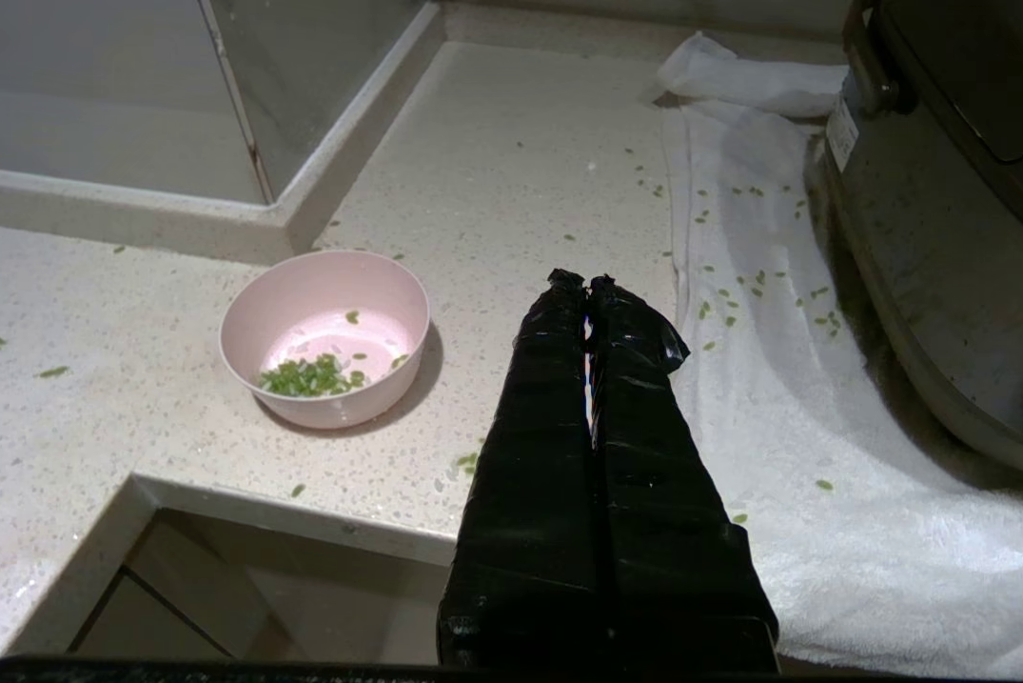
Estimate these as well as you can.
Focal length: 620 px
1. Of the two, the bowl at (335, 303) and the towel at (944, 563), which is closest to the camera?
The towel
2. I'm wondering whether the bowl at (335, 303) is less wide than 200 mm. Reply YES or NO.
YES
